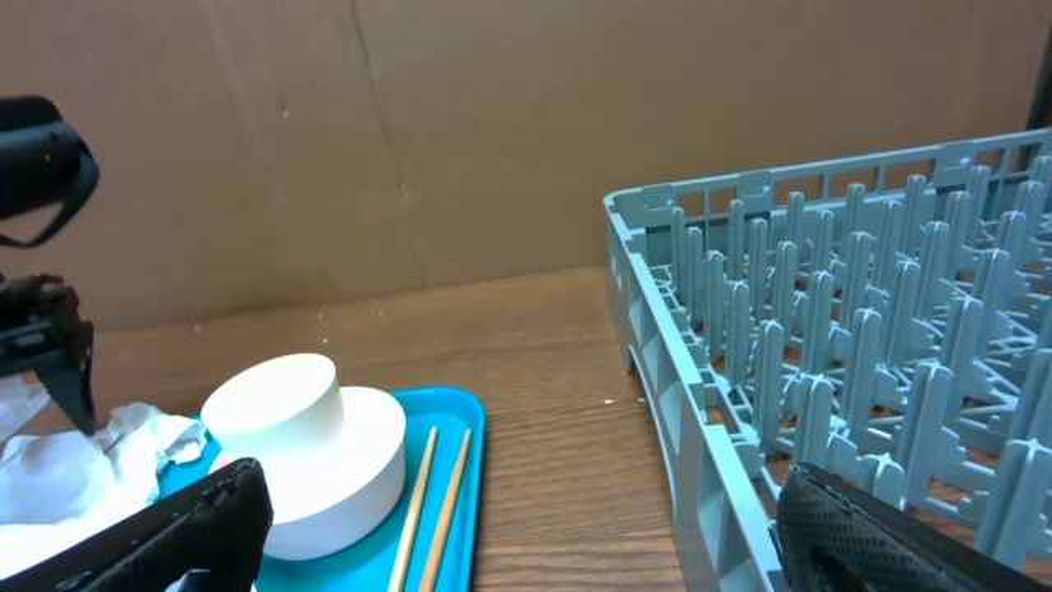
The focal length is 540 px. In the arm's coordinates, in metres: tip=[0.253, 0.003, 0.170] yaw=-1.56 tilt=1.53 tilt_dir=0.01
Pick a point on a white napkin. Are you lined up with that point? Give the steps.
White napkin: pixel (78, 479)
Spot straight below the gripper: below the image
Error right in the image ≈ -0.348 m
Error up in the image ≈ 0.208 m
Image right, in the arm's axes = (cos(yaw), sin(yaw)) = (cos(-1.56), sin(-1.56)) = (0.011, -1.000)
Image up, in the arm's axes = (-sin(yaw), cos(yaw)) = (1.000, 0.011)
Move = error right × image right + error up × image up = -0.348 × (0.011, -1.000) + 0.208 × (1.000, 0.011) = (0.204, 0.350) m
Goal = tip + move = (0.253, 0.003) + (0.204, 0.350) = (0.457, 0.353) m
Distance to move = √(0.204² + 0.350²) = 0.405 m
Lined up (within 0.02 m)? 0.405 ≥ 0.02, so no
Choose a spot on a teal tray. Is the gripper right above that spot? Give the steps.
Teal tray: pixel (447, 408)
Spot straight below the gripper: below the image
Error right in the image ≈ -0.086 m
Error up in the image ≈ 0.258 m
Image right, in the arm's axes = (cos(yaw), sin(yaw)) = (cos(-1.56), sin(-1.56)) = (0.011, -1.000)
Image up, in the arm's axes = (-sin(yaw), cos(yaw)) = (1.000, 0.011)
Move = error right × image right + error up × image up = -0.086 × (0.011, -1.000) + 0.258 × (1.000, 0.011) = (0.257, 0.089) m
Goal = tip + move = (0.253, 0.003) + (0.257, 0.089) = (0.510, 0.092) m
Distance to move = √(0.257² + 0.089²) = 0.272 m
Lined up (within 0.02 m)? 0.272 ≥ 0.02, so no
